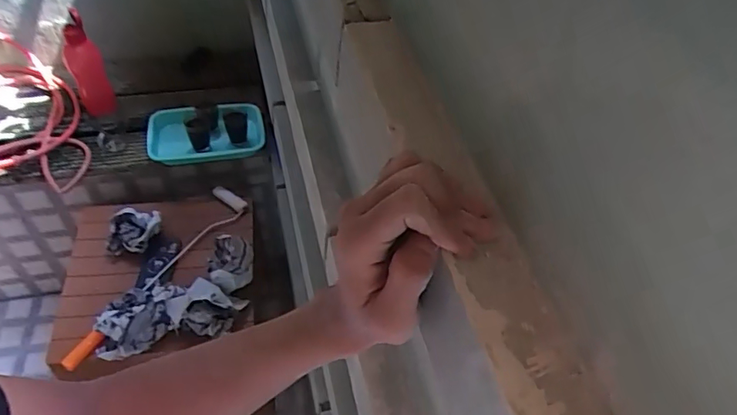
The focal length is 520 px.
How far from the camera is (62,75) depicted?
141.4cm

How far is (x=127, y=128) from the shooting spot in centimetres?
137.3

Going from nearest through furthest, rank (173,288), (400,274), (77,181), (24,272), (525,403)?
(525,403) → (400,274) → (173,288) → (77,181) → (24,272)

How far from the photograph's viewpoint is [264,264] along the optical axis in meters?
1.761

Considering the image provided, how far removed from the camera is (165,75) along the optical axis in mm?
1525

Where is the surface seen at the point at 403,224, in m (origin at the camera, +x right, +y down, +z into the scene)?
(0.018, 0.008, 0.259)

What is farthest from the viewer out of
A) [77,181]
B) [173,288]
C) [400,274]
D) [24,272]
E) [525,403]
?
[24,272]

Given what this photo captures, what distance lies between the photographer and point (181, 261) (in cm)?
127.3

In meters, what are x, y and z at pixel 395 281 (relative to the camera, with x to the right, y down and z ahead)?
(0.014, 0.037, 0.262)

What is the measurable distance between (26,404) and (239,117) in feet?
3.558

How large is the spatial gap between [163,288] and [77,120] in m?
0.581

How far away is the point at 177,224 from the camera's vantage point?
1.376 metres

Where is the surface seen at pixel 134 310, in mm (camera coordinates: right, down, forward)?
(-505, 222, 1114)

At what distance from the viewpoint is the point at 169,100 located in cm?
154.2

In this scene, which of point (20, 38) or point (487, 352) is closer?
point (487, 352)

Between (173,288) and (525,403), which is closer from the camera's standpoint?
(525,403)

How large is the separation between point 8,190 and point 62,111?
0.263 metres

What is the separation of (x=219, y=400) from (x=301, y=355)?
0.075 metres

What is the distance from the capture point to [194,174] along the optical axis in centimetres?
143.1

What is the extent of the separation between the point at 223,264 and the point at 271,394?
33.79 inches

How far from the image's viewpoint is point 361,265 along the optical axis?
0.277 m

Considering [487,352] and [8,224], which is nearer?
[487,352]

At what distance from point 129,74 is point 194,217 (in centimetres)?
50.9
